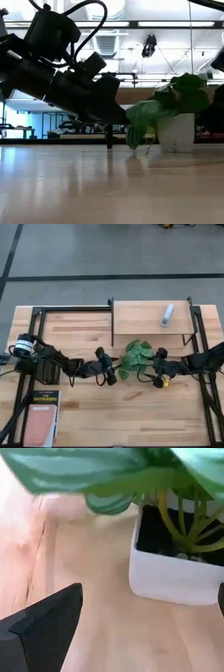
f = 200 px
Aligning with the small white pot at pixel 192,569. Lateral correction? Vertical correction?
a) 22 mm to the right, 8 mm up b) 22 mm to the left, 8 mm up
a) 22 mm to the right, 8 mm up
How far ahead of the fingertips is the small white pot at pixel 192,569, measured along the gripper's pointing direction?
14 mm.
